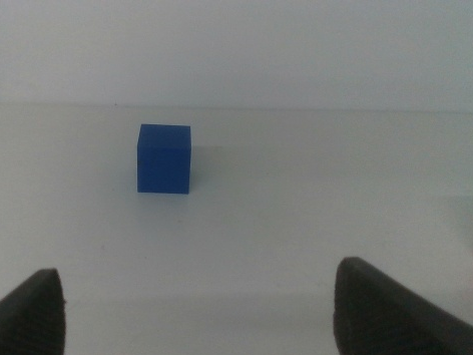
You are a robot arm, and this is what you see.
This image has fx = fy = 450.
Along the gripper's forward direction, how far do the fingertips have left to the blue cube near (163, 139)? Measure in cm.
31.0
How far must the arm move sideways so the gripper is aligned with the blue cube near (163, 139)? Measure in cm.
left by 2.7
